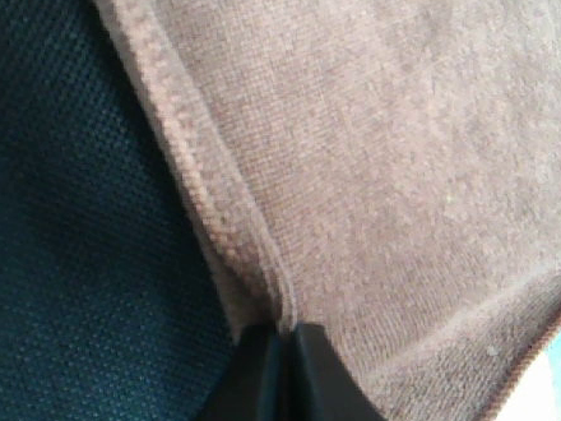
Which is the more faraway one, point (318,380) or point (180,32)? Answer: The more distant is point (180,32).
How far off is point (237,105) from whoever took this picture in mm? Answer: Around 142mm.
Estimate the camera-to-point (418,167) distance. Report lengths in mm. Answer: Depth: 171mm.
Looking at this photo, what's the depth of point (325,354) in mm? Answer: Around 103mm.
